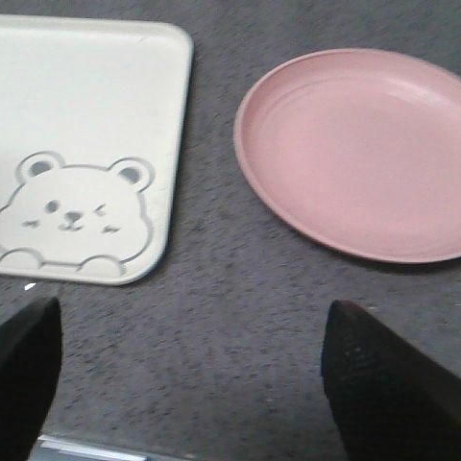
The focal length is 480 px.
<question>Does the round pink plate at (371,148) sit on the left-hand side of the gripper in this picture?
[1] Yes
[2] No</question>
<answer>[2] No</answer>
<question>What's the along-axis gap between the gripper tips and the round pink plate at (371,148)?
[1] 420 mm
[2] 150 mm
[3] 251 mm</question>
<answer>[3] 251 mm</answer>
